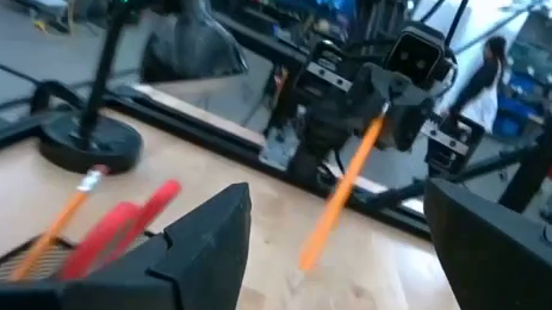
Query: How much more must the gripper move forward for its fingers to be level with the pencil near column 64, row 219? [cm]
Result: 11.3 centimeters in the pointing direction.
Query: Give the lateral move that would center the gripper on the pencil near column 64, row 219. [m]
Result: For the pencil near column 64, row 219: 0.161 meters left.
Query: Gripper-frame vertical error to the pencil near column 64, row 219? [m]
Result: Move 0.085 meters down.
